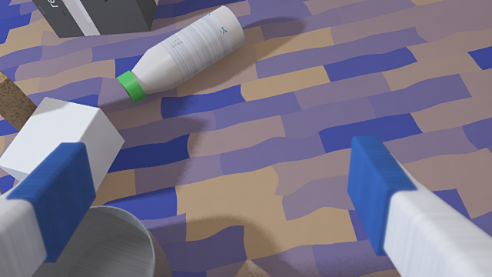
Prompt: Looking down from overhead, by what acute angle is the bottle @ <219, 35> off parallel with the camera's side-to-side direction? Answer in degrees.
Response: ~36 degrees

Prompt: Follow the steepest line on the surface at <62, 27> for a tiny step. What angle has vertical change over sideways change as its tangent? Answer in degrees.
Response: ~90 degrees

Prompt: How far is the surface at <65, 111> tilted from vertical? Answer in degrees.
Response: ~90 degrees

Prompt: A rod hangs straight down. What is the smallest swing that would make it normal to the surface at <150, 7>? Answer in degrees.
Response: ~90 degrees

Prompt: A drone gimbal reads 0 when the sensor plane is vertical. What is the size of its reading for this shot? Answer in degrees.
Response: ~56 degrees

